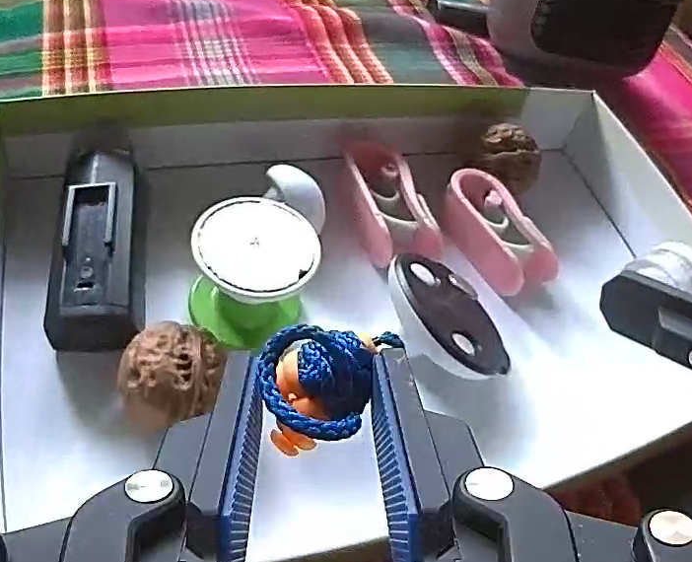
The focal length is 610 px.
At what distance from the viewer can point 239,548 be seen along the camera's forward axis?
0.259ft

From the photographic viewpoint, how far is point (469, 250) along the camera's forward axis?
21.1 centimetres

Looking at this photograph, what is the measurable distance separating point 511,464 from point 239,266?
0.321 ft

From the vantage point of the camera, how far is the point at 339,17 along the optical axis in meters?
0.29

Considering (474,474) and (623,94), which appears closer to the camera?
(474,474)

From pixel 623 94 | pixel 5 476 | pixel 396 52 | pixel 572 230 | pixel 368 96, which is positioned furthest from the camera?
pixel 623 94

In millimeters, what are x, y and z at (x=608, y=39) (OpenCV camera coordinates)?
(149, -131, 299)

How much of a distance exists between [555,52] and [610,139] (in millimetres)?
88

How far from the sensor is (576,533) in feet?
0.24

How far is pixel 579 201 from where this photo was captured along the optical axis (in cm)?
25.0

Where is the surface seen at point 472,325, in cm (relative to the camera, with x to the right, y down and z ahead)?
(3.8, 1.4, 17.8)

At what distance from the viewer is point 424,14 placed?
333 mm

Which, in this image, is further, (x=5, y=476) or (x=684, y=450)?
(x=684, y=450)

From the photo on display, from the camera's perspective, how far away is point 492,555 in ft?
0.24

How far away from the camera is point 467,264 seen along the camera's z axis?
213 millimetres

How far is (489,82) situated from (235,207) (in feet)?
0.62

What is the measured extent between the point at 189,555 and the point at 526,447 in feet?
0.42

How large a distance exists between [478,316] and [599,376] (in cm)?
5.4

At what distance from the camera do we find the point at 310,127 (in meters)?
0.21

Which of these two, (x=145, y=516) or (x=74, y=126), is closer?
(x=145, y=516)

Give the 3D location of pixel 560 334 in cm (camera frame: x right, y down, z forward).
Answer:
(7.5, 2.0, 20.4)

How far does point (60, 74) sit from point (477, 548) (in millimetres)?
241

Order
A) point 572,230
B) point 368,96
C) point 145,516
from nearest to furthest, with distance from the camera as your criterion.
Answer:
1. point 145,516
2. point 368,96
3. point 572,230
